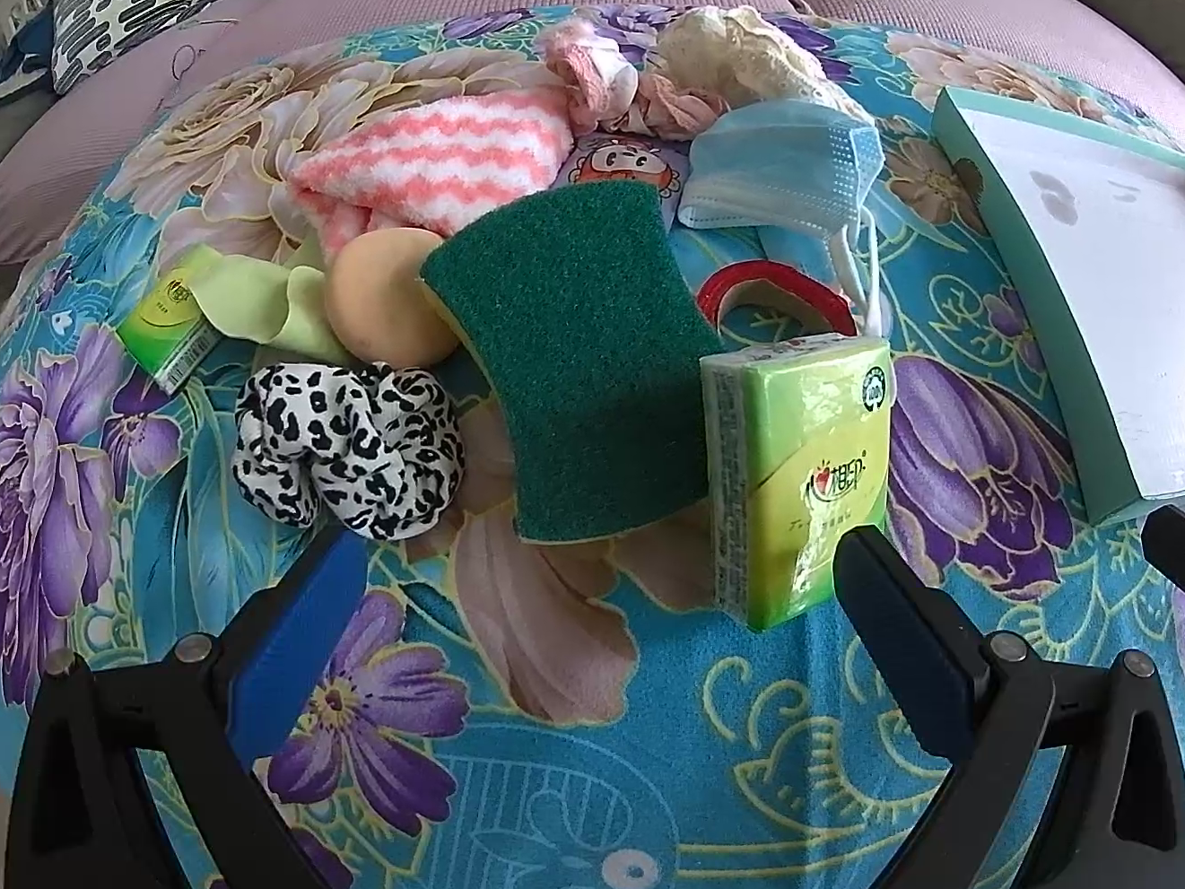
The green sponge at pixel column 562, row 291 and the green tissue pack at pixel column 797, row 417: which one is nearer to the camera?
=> the green tissue pack
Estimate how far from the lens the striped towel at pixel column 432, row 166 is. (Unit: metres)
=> 0.187 metres
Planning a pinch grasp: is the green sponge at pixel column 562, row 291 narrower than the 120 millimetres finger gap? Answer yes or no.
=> yes
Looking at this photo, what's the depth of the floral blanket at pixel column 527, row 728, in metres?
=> 0.123 metres
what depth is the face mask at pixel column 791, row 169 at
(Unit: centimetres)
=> 17.1 centimetres
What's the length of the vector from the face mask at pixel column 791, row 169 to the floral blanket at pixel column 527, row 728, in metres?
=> 0.189 metres
